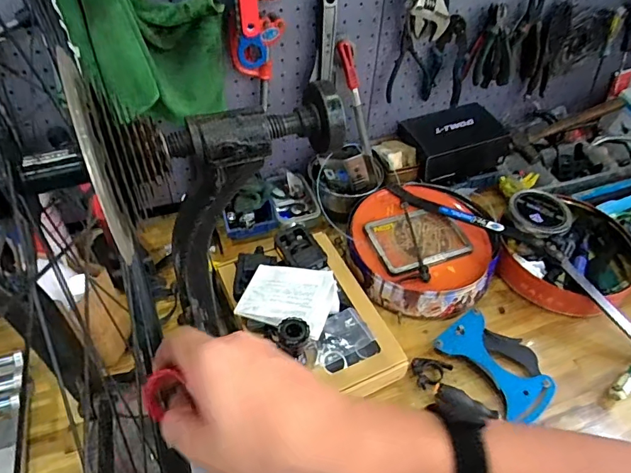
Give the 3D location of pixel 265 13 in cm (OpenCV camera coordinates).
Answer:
(-8.6, -38.2, 78.9)

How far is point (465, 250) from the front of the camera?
87.3 cm

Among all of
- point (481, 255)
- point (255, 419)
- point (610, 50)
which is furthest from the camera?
point (610, 50)

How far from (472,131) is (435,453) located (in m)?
0.935

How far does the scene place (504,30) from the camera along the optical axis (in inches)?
35.36

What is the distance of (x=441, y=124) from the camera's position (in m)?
1.010

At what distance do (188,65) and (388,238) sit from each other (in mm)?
462

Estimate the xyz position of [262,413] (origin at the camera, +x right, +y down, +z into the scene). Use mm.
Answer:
(-27, 91, 237)

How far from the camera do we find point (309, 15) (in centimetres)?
81.1

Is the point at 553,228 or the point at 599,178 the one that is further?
the point at 599,178

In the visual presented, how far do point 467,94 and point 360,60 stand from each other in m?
0.287

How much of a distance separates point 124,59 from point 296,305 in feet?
1.447

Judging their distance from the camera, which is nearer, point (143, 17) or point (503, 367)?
point (143, 17)

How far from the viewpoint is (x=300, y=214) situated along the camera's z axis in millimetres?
1026

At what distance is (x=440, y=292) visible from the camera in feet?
2.612

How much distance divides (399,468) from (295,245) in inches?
25.46

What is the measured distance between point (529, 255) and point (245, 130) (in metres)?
0.778

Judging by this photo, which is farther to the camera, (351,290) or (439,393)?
(351,290)

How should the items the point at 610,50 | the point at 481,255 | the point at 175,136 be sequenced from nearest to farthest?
the point at 175,136 → the point at 481,255 → the point at 610,50

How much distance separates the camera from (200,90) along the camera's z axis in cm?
77.7

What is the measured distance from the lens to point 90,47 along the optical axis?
67.3cm

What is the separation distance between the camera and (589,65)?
1.064 m

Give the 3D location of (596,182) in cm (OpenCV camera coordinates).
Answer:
(65.8, -12.6, 105.5)
